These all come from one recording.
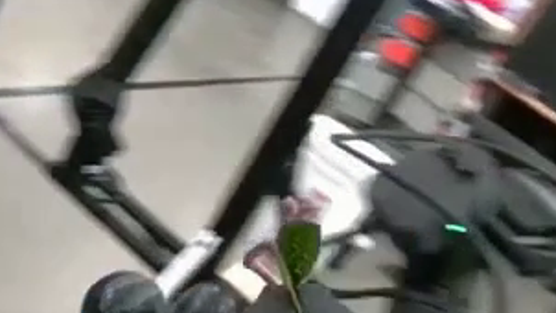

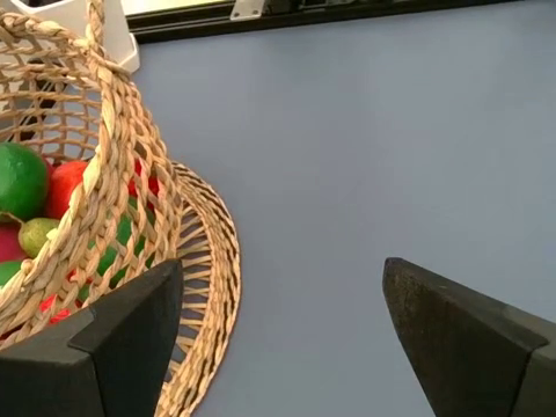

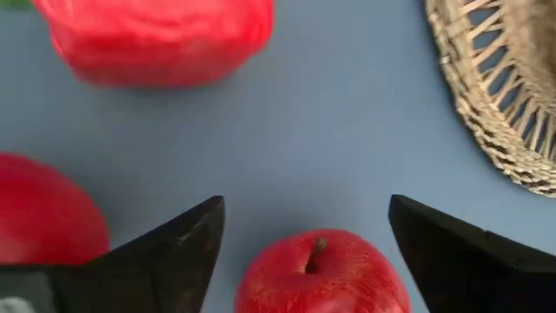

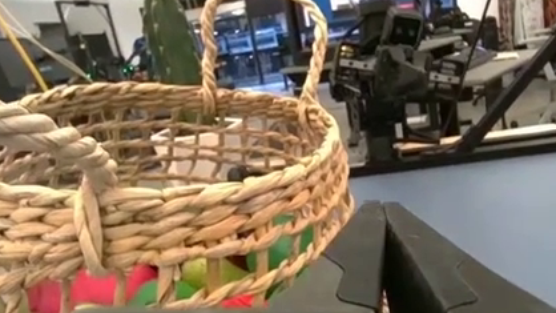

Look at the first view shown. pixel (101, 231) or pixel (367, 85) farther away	Pixel (367, 85)
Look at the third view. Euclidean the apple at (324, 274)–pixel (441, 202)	0.13 meters
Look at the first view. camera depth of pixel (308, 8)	5.86 meters
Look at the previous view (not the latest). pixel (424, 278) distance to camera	0.08 meters
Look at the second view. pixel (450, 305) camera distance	0.08 meters
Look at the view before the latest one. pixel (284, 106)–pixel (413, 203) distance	0.09 meters
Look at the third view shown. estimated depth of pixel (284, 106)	0.15 meters
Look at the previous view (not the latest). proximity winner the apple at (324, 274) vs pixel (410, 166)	The apple at (324, 274)
